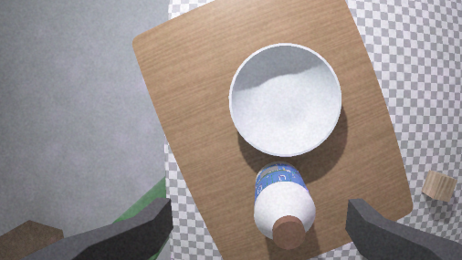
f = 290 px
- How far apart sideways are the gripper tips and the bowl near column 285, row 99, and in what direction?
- Right 34 mm.
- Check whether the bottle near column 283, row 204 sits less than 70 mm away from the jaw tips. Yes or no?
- No.
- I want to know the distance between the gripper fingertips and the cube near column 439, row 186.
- Approx. 367 mm.
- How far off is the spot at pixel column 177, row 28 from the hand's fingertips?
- Approx. 329 mm.
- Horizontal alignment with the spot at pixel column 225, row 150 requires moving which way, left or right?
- Left.
